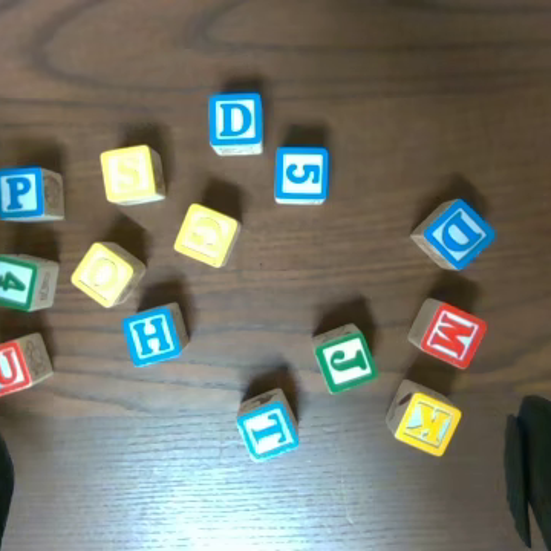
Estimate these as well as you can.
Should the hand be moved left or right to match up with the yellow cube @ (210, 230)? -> Left
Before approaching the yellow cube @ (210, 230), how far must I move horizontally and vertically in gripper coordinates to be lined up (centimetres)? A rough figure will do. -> 2 cm to the left / 3 cm down
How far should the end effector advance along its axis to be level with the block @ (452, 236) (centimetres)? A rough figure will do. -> About 19 cm
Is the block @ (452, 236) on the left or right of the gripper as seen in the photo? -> Right
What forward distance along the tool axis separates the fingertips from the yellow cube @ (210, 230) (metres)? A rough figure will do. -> About 0.21 m
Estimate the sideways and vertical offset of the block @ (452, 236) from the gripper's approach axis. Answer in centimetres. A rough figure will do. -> 12 cm to the right / 3 cm down
